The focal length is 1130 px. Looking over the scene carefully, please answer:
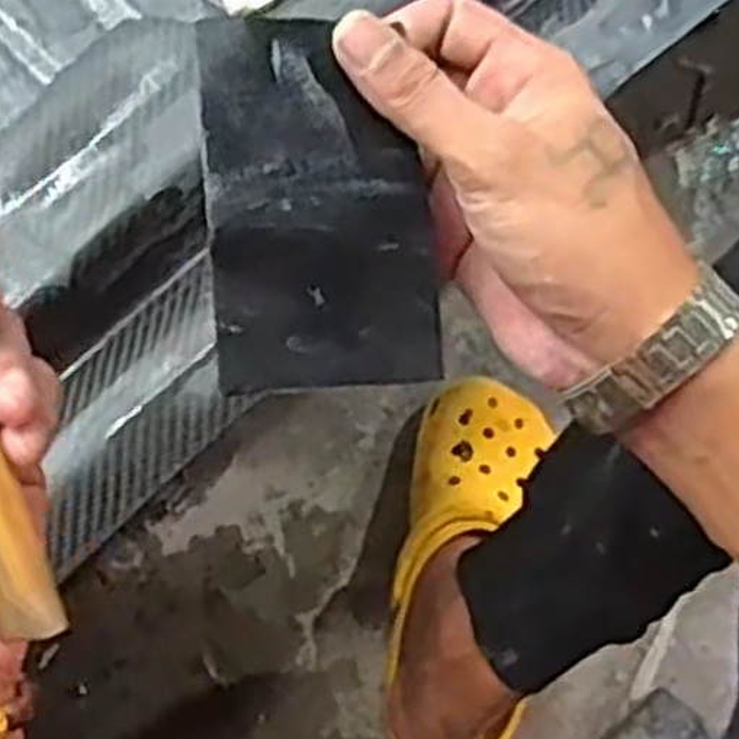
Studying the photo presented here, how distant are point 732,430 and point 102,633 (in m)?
0.519

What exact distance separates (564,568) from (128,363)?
254 mm

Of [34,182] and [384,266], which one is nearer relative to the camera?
[384,266]

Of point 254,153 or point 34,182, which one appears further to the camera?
point 34,182

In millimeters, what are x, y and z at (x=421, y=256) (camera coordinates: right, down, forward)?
(15, -35, 356)

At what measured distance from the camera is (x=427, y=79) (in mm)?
348

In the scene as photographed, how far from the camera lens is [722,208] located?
94.0 centimetres

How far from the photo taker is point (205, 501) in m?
0.778

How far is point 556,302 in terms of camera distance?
339 mm

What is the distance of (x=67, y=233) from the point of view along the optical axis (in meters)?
0.483

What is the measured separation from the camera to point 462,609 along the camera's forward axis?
26.15 inches

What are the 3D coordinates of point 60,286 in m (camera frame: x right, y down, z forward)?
(-0.132, -0.036, 0.473)

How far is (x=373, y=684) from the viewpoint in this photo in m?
0.757

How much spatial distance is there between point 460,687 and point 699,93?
548 mm

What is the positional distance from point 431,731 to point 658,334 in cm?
41.4

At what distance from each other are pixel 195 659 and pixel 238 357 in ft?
1.502

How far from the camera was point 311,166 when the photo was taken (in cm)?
34.7

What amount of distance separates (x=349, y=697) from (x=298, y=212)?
0.486 metres

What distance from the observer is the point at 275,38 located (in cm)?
35.1

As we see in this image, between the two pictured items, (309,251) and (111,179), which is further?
(111,179)

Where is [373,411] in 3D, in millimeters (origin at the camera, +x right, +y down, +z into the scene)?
(1, 30, 819)
